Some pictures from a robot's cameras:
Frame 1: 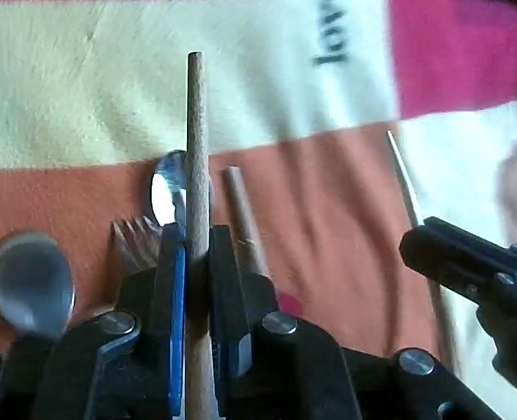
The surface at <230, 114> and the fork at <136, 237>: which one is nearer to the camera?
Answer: The fork at <136, 237>
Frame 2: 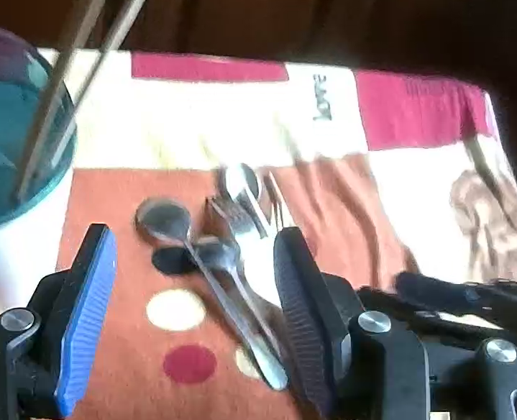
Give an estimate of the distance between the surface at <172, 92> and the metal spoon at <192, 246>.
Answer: About 146 mm
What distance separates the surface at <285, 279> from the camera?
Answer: About 112 mm
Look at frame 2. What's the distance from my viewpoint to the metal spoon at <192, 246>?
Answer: About 334 mm
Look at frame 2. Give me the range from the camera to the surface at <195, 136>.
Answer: About 389 mm
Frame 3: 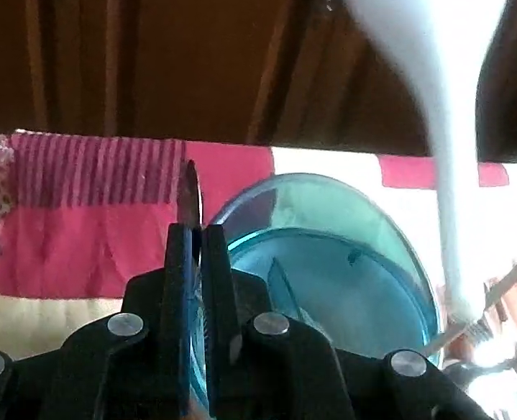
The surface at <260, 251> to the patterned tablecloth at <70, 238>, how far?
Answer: About 158 mm
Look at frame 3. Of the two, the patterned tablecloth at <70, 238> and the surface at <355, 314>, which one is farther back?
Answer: The patterned tablecloth at <70, 238>
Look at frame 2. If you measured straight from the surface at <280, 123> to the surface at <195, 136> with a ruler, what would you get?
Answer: About 89 mm
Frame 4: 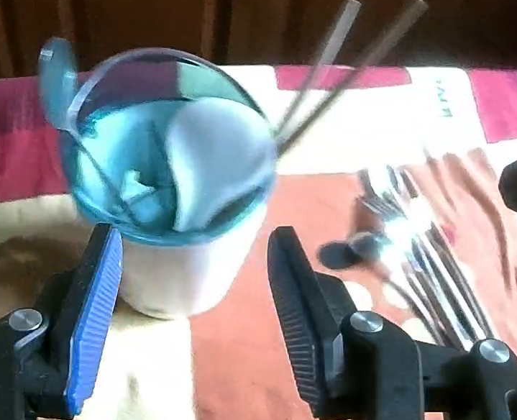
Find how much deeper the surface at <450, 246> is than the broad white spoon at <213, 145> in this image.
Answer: About 149 mm
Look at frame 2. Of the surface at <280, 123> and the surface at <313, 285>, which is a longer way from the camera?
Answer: The surface at <280, 123>
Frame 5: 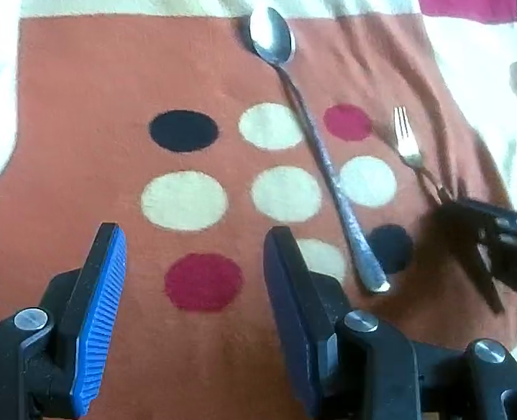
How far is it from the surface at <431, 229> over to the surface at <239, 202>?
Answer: About 117 mm
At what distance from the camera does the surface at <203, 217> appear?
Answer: About 208 mm
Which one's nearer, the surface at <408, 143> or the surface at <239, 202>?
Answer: The surface at <239, 202>
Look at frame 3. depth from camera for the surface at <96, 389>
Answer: About 64 mm
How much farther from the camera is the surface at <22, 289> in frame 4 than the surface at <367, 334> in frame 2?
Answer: 207 mm
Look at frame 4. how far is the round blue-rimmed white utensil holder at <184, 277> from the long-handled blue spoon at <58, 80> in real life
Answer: About 123 mm
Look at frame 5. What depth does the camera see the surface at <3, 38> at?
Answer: About 123 mm
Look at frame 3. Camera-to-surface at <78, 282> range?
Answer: About 289 mm
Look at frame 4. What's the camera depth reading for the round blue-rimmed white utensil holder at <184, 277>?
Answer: About 241 mm
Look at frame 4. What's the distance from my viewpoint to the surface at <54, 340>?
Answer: About 78 mm
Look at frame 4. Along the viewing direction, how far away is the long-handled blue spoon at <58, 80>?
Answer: About 188 mm
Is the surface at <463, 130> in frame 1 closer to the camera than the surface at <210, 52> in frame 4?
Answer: Yes
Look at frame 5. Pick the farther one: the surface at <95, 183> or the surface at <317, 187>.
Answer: The surface at <317, 187>
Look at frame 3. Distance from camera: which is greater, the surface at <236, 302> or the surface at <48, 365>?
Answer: The surface at <236, 302>
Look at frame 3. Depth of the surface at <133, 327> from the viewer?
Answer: About 80 mm
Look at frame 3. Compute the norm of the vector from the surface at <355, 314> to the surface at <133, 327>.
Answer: About 160 mm
